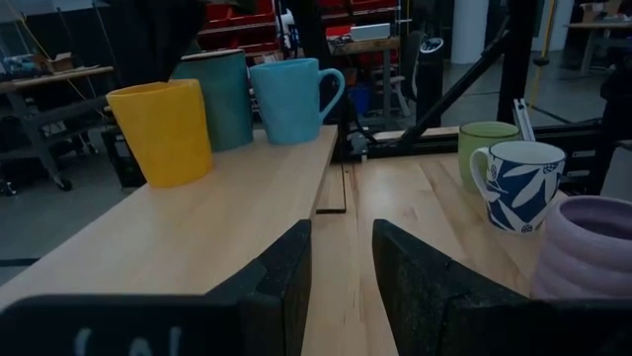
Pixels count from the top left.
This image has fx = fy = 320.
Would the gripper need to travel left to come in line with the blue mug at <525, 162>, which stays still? nope
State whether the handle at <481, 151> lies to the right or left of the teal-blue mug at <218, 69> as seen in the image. right
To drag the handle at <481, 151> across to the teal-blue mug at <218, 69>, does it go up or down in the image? up
